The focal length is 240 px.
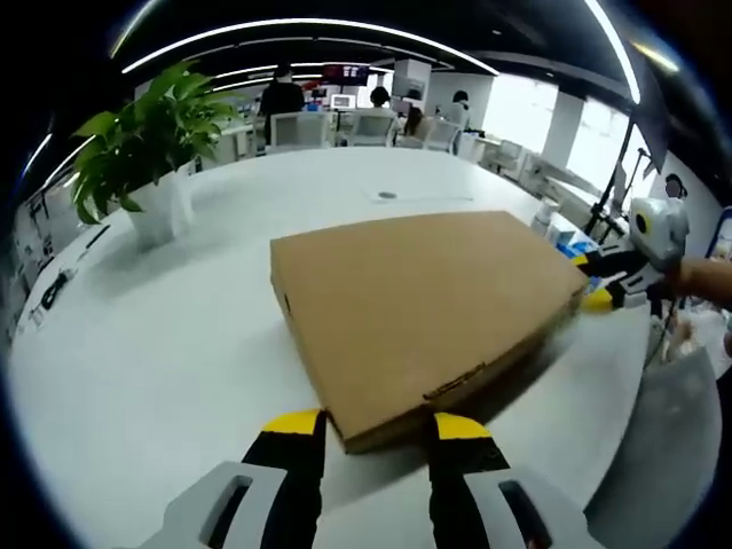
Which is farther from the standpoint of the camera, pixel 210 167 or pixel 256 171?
pixel 210 167

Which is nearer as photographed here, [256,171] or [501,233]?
[501,233]

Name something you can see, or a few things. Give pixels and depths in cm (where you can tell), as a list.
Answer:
- people (281, 94)
- table (148, 344)
- shoe box (420, 312): 13.2 cm

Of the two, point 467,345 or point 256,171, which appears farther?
point 256,171

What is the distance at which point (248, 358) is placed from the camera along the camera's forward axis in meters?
0.199

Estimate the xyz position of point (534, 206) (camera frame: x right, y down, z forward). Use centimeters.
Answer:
(56.2, -24.7, 65.3)

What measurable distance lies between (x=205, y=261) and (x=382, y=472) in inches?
13.71

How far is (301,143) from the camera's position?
1.756 metres

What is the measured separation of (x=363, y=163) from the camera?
72.9 cm

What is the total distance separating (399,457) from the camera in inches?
5.60

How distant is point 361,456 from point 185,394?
6.71 inches

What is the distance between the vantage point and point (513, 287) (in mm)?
158

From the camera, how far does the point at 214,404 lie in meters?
0.159

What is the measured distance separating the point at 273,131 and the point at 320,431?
2.073 meters

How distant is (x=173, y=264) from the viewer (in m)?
0.300

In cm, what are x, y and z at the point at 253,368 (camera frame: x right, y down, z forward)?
(-10.4, 8.3, 19.2)

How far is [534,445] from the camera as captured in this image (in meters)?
0.138

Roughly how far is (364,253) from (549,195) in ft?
15.351
